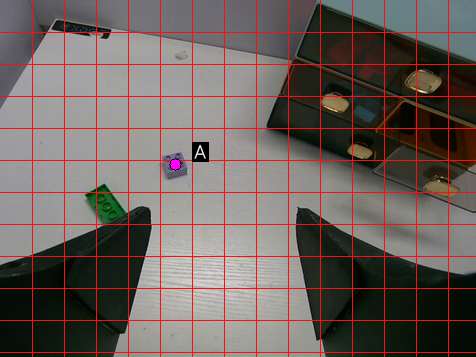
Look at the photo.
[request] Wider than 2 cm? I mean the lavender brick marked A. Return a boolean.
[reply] True
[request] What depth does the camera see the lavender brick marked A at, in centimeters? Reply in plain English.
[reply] The lavender brick marked A lies at roughly 45.1 cm from the camera.
